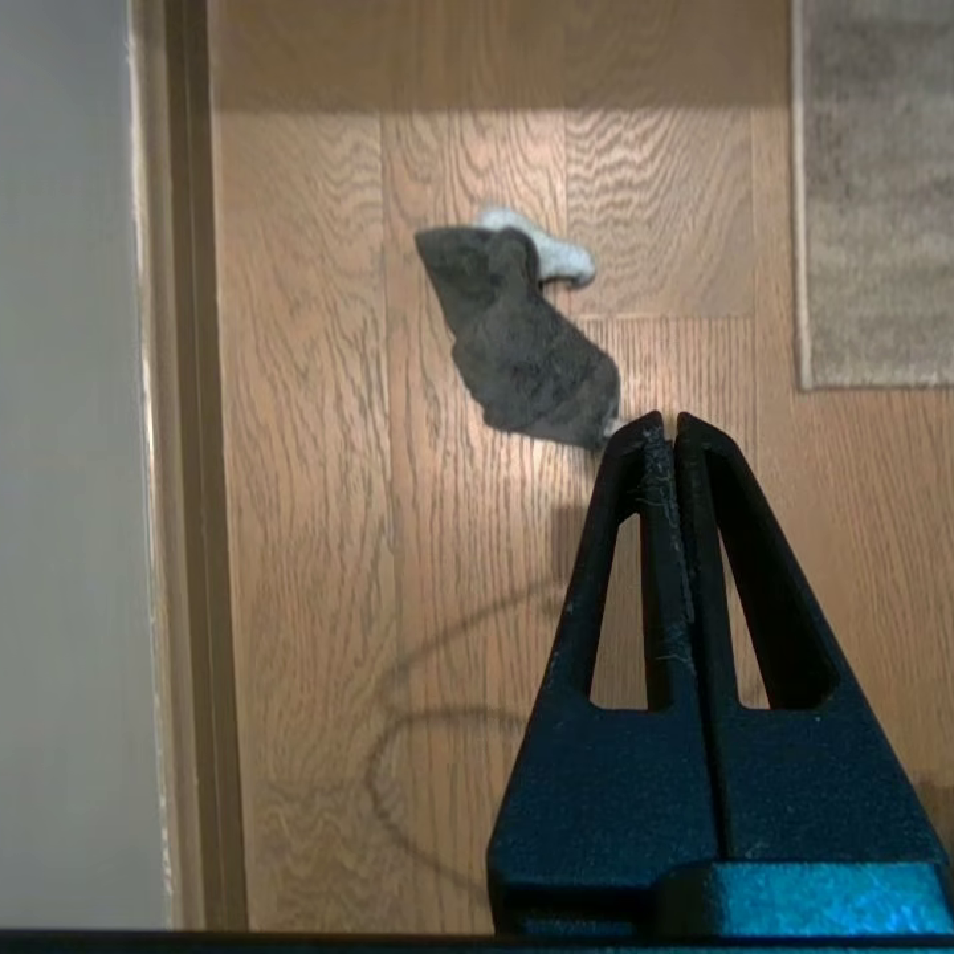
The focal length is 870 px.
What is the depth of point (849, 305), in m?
0.59
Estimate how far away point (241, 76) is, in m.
0.59
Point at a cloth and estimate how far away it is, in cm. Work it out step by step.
Location: (521, 339)
Edges: (489, 207), (566, 444)
Span in pixels = √((566 - 489)² + (444 - 207)²) = 249 px
Physical span ≈ 16.5 cm
Distance from the camera = focal length · physical span / span in pixels = 870 · 16.5 / 249 = 57.7 cm
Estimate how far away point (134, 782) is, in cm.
51.7
